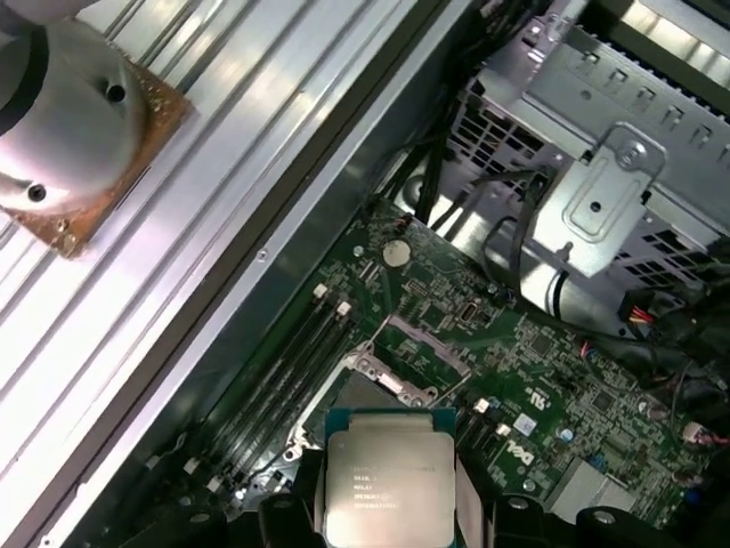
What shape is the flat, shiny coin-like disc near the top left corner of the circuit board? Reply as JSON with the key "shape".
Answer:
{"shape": "round"}
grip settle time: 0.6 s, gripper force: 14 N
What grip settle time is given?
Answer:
The grip settle time is 0.6 s.
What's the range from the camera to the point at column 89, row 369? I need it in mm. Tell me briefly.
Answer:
Roughly 344 mm.
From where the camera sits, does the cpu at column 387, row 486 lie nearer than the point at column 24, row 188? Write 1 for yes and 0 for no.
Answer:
1
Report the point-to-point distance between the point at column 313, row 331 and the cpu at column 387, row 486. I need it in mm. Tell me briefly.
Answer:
Around 187 mm, point to point.
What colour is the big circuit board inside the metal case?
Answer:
The circuit board is green.
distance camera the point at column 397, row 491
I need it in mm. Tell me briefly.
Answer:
144 mm.
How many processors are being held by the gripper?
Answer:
Just one.
